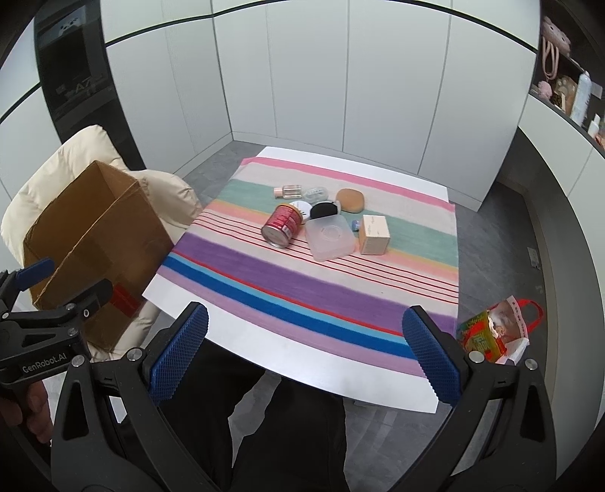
The spot at pixel 464,263 is at a depth of 91.6 cm.
From where the picture was taken, the red can at 281,225 is about 39.7 cm away.
In camera coordinates, the striped cloth at 302,288 has a depth of 37.8 cm.
Relative to the camera, the spot at pixel 180,286 sits at a depth of 38.0 cm.
The depth of the spot at pixel 176,286 is 38.0 cm.
The spot at pixel 307,270 lies at roughly 40.0 cm from the camera.
The depth of the spot at pixel 256,83 is 122.0 cm.
